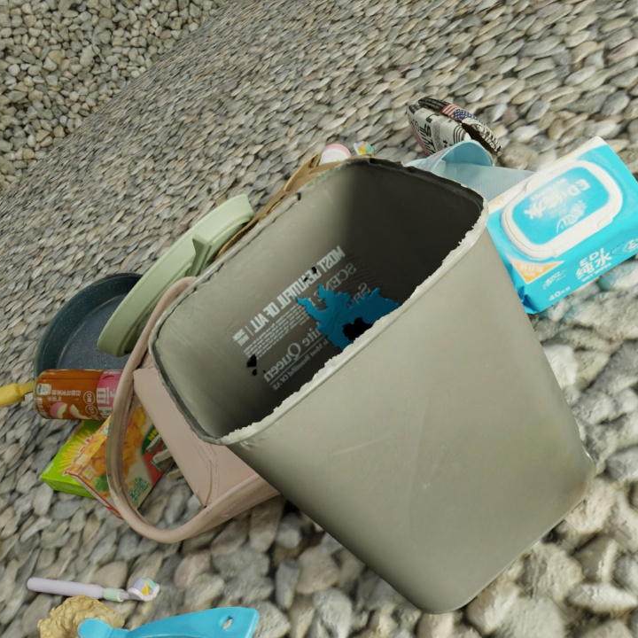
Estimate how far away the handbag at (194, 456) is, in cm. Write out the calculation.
Edge pixels: (165, 290), (248, 509)
Real size parallel to the image plane ≈ 20.6 cm
Apparent size = sqrt((248 - 165)^2 + (509 - 290)^2) = 234 px
Focal length ≈ 810 px
Distance = focal length * real size / apparent size = 810 * 20.6 / 234 = 71.3 cm
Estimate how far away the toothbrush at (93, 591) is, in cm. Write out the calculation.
Edge pixels: (28, 589), (160, 589)
Real size parallel to the image plane ≈ 12.0 cm
Apparent size = 160 - 28 = 132 px
Distance = focal length * real size / apparent size = 810 * 12.0 / 132 = 73.6 cm
